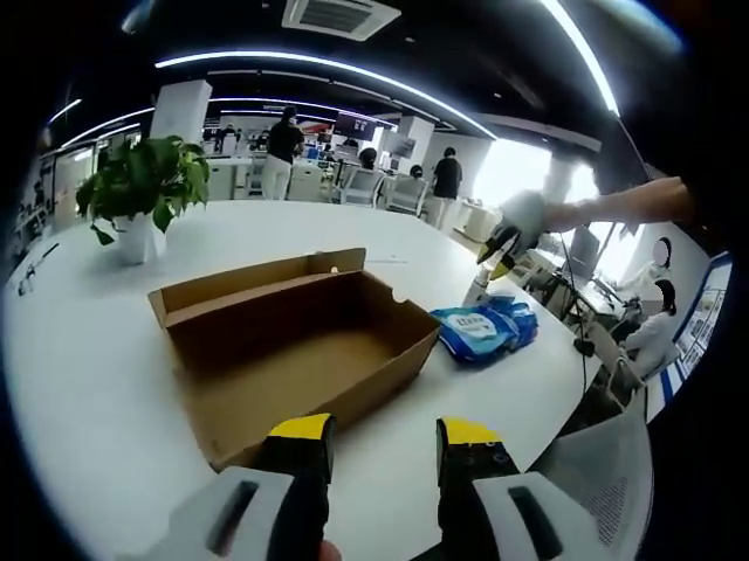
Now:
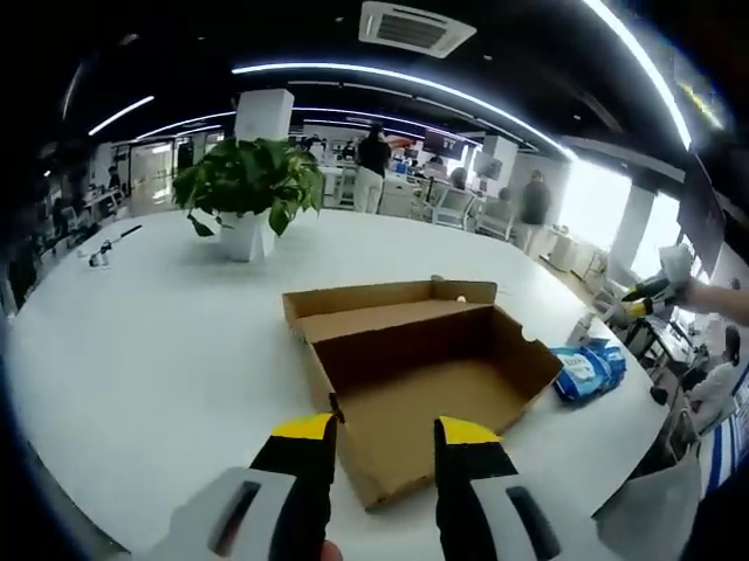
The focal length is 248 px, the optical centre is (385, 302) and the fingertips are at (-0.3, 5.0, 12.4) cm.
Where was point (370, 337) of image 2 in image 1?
[221, 316]
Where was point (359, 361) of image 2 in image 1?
[219, 344]
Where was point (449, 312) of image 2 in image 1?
[308, 282]
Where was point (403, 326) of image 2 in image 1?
[254, 301]
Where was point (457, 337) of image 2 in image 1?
[324, 307]
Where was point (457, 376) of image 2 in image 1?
[328, 349]
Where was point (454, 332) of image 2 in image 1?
[320, 303]
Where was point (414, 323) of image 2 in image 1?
[267, 296]
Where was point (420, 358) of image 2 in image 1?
[287, 333]
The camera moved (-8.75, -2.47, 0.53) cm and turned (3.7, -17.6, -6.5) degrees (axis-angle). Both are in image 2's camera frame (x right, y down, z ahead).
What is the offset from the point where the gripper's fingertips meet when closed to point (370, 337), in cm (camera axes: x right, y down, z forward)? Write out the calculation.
Match in image 1: (221, 316)
Lens distortion: too large to triangulate
Estimated depth ≈ 27.0 cm
Right of the camera = (x - centre x) × depth / focal length = (370 - 385) × 27.0 / 248 = -1.6 cm
Down from the camera = (y - centre y) × depth / focal length = (337 - 302) × 27.0 / 248 = 3.8 cm
Offset = (right, down, depth) - fingertips = (-1.6, 3.8, 27.0) - (-0.3, 5.0, 12.4) = (-1.3, -1.2, 14.6) cm
Between the fingers? no
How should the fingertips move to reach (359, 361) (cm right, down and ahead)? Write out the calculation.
Match in image 1: (219, 344)
Lens distortion: too large to triangulate
Estimated depth ≈ 28.5 cm
Right of the camera ≈ -3.0 cm
Down from the camera ≈ 7.0 cm
Offset = (right, down, depth) - fingertips = (-3.0, 7.0, 28.5) - (-0.3, 5.0, 12.4) = (-2.7, 2.0, 16.1) cm
Between the fingers? no
